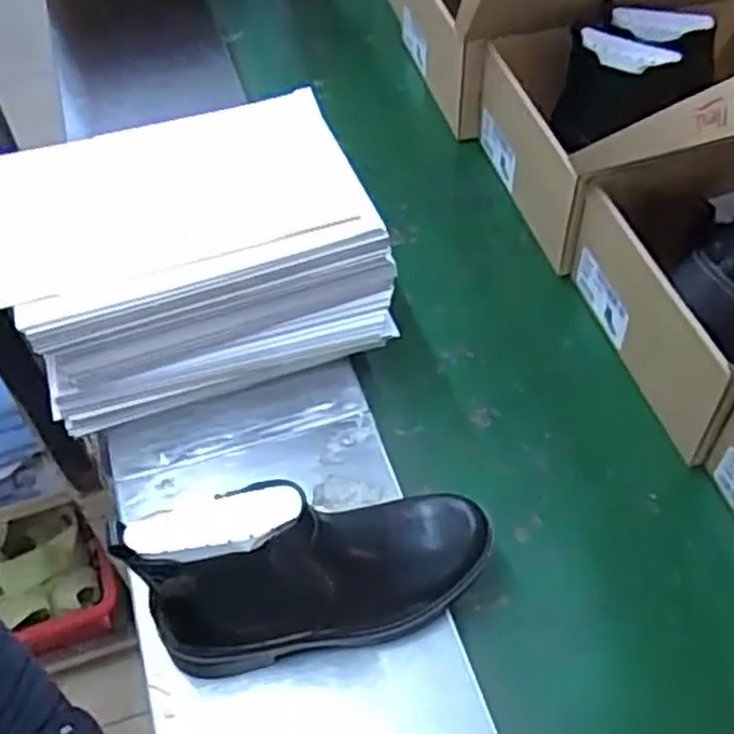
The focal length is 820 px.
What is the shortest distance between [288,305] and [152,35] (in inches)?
31.10

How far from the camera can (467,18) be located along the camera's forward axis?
92.6cm

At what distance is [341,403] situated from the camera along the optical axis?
0.737 m

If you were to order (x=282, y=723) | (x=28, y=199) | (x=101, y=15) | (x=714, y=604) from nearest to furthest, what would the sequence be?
(x=282, y=723), (x=714, y=604), (x=28, y=199), (x=101, y=15)

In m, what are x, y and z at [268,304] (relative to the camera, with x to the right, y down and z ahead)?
(-0.084, -0.053, 0.694)

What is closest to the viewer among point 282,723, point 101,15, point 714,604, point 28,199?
point 282,723

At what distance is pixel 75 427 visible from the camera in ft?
2.356

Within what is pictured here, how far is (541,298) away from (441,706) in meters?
0.426

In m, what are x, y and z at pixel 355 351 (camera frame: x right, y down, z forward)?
(-0.011, -0.014, 0.768)

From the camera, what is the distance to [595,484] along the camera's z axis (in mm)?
703

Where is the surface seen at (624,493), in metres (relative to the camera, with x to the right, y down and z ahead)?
(0.222, 0.109, 0.701)

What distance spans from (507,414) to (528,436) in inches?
1.17

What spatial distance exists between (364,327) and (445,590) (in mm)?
263

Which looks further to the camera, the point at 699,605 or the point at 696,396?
the point at 696,396

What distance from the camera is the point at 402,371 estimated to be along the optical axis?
2.577 ft

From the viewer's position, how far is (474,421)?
2.478 ft

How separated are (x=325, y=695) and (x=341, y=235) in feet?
1.184

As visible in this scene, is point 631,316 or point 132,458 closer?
point 132,458

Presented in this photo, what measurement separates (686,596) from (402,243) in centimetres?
45.5

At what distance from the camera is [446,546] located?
60.5cm

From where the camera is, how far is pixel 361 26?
127.6 centimetres

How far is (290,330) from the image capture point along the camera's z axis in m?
0.723

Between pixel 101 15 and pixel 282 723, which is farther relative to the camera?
pixel 101 15
